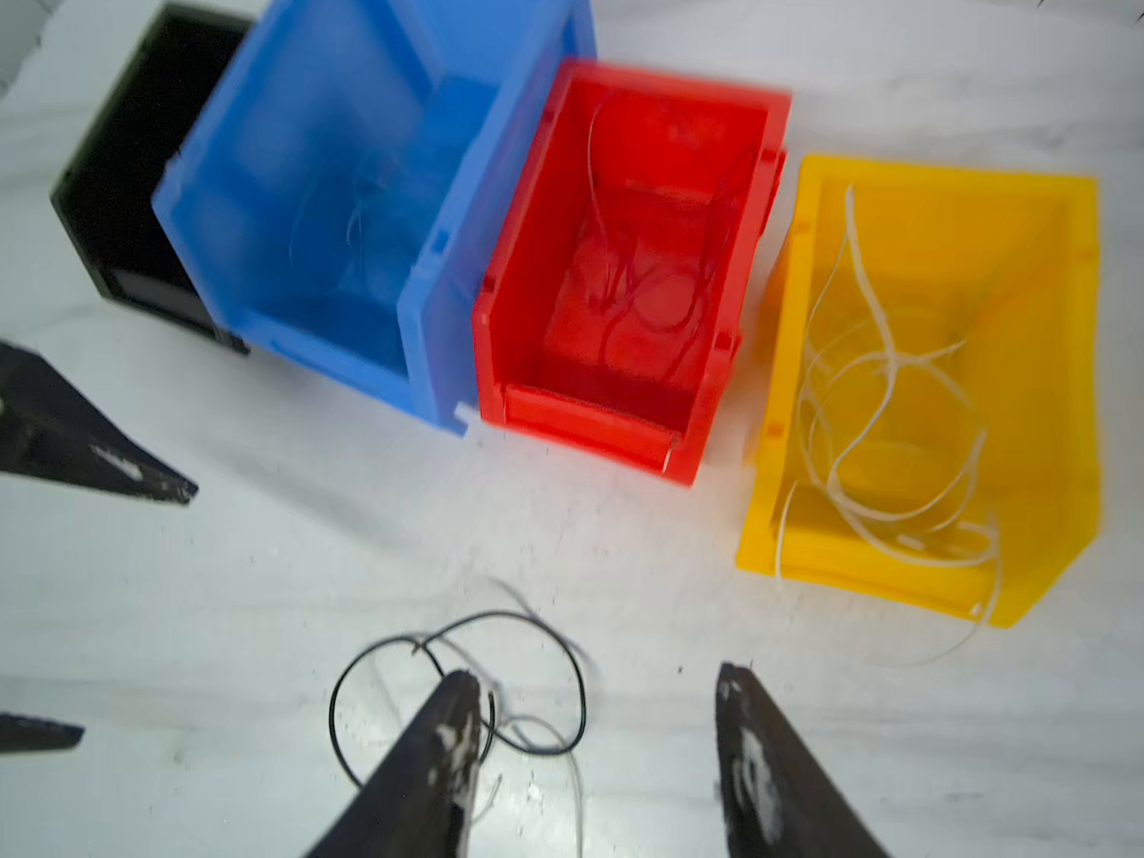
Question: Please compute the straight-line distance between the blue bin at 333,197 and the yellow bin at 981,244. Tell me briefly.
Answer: roughly 36.5 cm

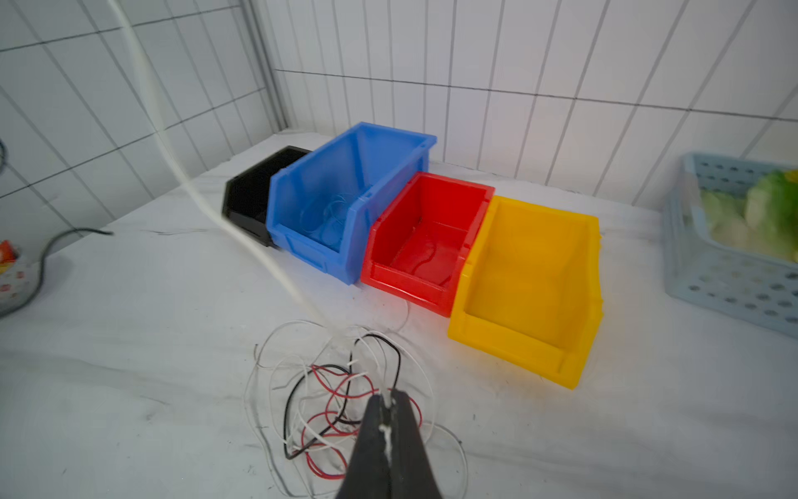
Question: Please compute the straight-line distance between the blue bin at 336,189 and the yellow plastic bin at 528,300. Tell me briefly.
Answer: roughly 33.6 cm

